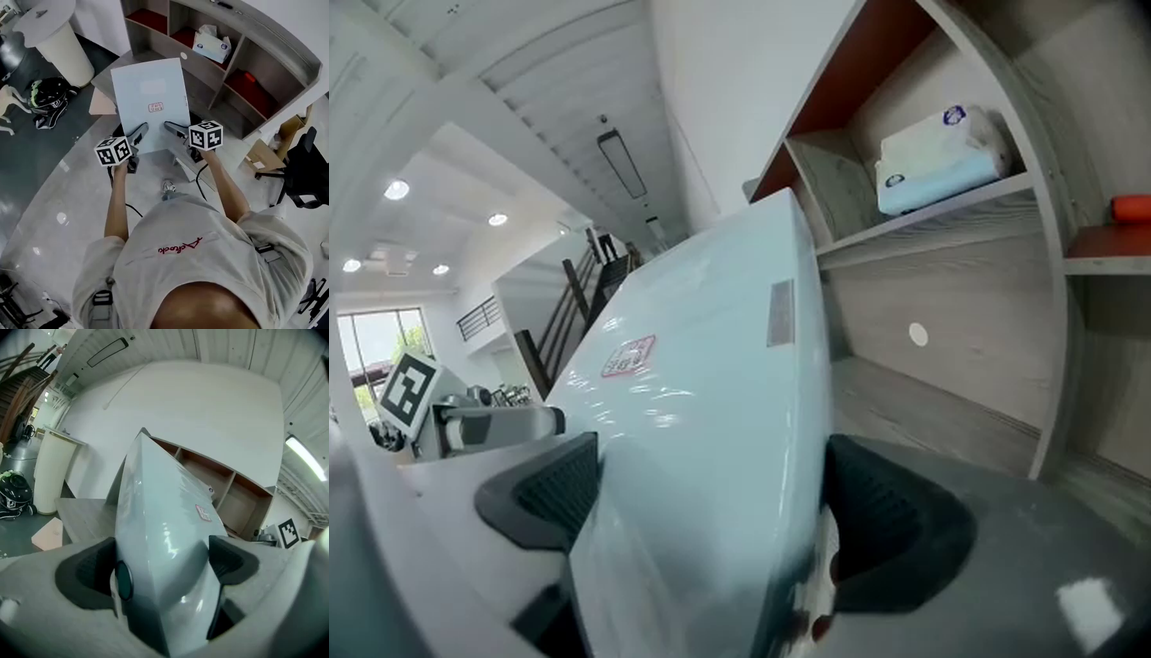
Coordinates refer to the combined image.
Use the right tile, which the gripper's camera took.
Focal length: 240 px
What's the distance to the spot at pixel [624, 493] from the camera position? [inches]
2.8in, roughly.
From the camera's viewpoint, is the folder at [701, 381] closer in than the spot at pixel [569, 239]?
yes
Does the spot at pixel [875, 399] or the spot at pixel [656, 355] sit farther from the camera?
The spot at pixel [875, 399].
